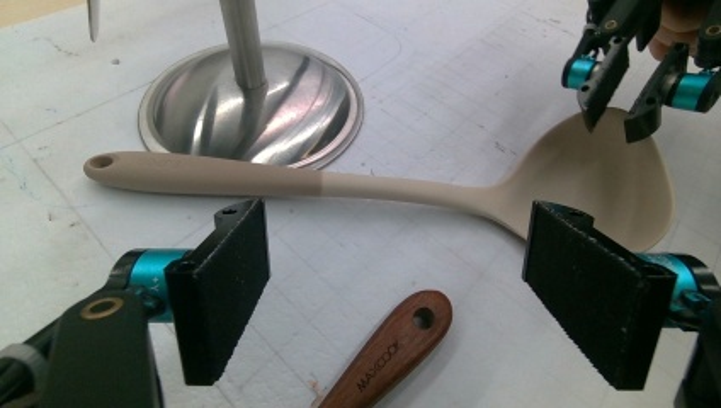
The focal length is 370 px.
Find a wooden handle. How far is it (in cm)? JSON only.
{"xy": [408, 335], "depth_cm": 16.0}
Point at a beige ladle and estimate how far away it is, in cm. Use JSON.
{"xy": [587, 172], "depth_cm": 21.1}
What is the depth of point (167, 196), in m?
0.206
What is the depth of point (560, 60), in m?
0.320
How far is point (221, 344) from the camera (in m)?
0.074
